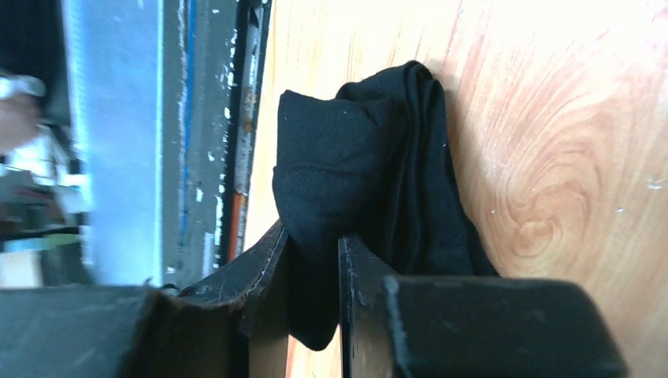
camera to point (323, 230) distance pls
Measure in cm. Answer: 12 cm
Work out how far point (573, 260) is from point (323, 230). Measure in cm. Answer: 8 cm
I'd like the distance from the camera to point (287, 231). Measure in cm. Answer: 12 cm
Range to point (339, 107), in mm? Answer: 117 mm
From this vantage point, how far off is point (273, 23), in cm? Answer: 19 cm
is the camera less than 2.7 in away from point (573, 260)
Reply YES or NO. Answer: NO
